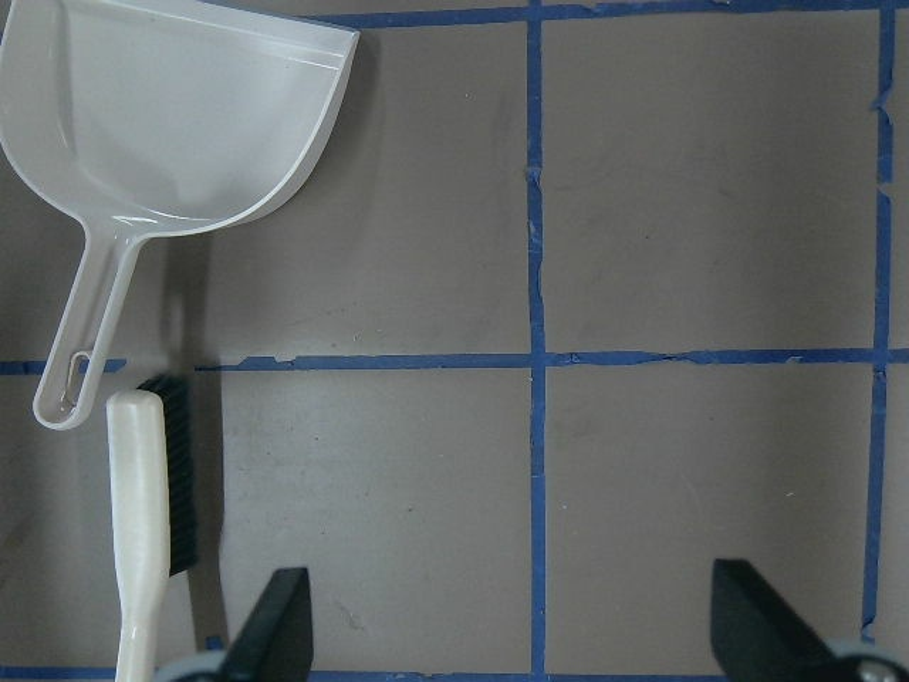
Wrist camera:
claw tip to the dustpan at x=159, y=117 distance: 44 cm
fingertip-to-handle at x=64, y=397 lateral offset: 25 cm left
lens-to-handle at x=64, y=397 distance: 40 cm
